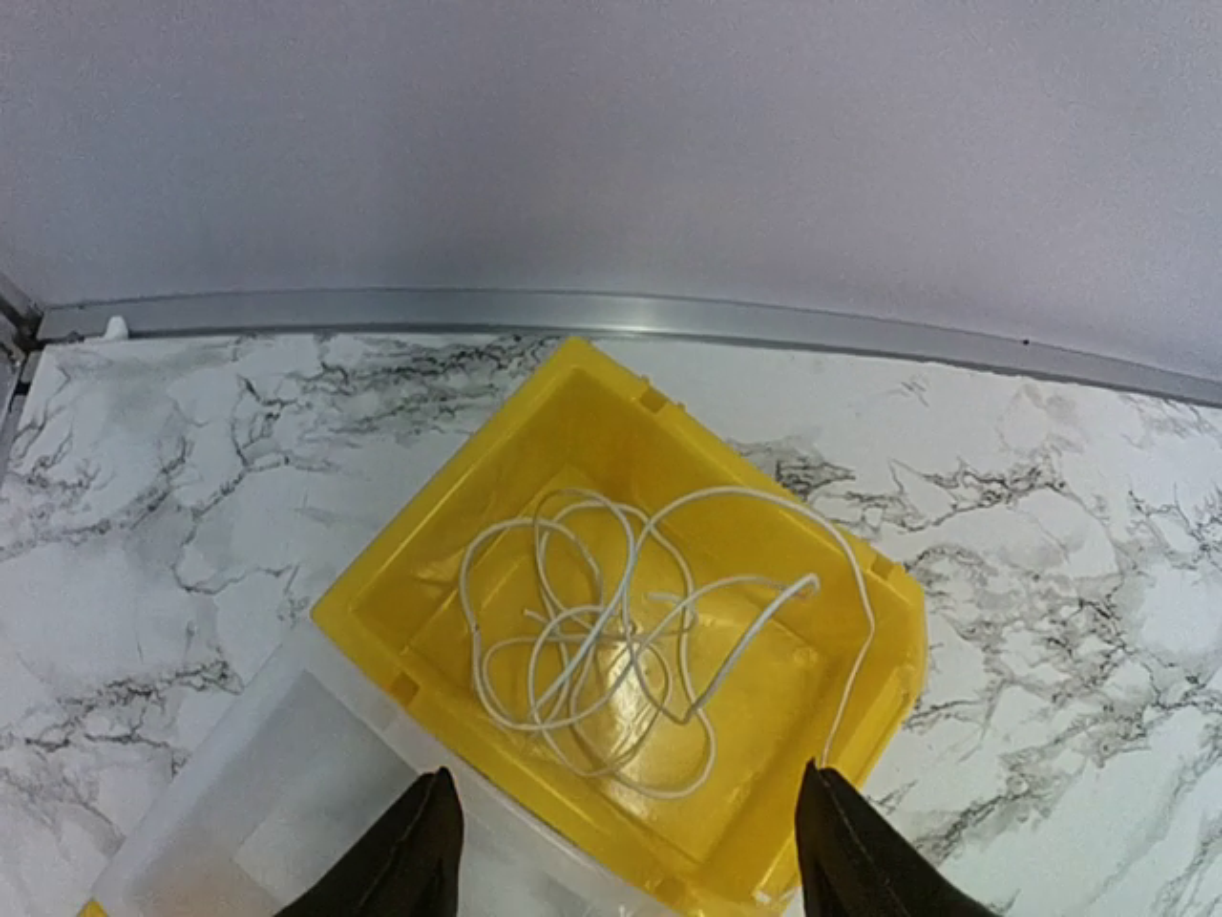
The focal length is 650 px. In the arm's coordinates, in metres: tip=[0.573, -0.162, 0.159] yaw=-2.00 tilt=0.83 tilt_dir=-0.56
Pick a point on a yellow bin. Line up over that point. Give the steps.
Yellow bin: pixel (587, 425)
Spot straight below the gripper: (577, 758)
Error right in the picture ≈ 0.000 m
Error up in the picture ≈ 0.113 m
Picture right, in the arm's axes = (cos(yaw), sin(yaw)) = (cos(-2.00), sin(-2.00)) = (-0.416, -0.909)
Picture up, in the arm's axes = (-sin(yaw), cos(yaw)) = (0.909, -0.416)
Move = error right × picture right + error up × picture up = 0.000 × (-0.416, -0.909) + 0.113 × (0.909, -0.416) = (0.103, -0.047) m
Target = tip + move = (0.573, -0.162) + (0.103, -0.047) = (0.676, -0.209) m
Length of the move = √(0.103² + (-0.047)²) = 0.113 m
Lined up to begin with (within 0.02 m)? 0.113 ≥ 0.02, so no
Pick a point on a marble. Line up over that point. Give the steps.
Marble: pixel (193, 486)
Spot straight below the gripper: (577, 758)
Error right in the picture ≈ -0.176 m
Error up in the picture ≈ 0.103 m
Picture right, in the arm's axes = (cos(yaw), sin(yaw)) = (cos(-2.00), sin(-2.00)) = (-0.416, -0.909)
Picture up, in the arm's axes = (-sin(yaw), cos(yaw)) = (0.909, -0.416)
Move = error right × picture right + error up × picture up = -0.176 × (-0.416, -0.909) + 0.103 × (0.909, -0.416) = (0.167, 0.117) m
Target = tip + move = (0.573, -0.162) + (0.167, 0.117) = (0.740, -0.045) m
Length of the move = √(0.167² + 0.117²) = 0.204 m
Lined up to begin with (within 0.02 m)? 0.204 ≥ 0.02, so no
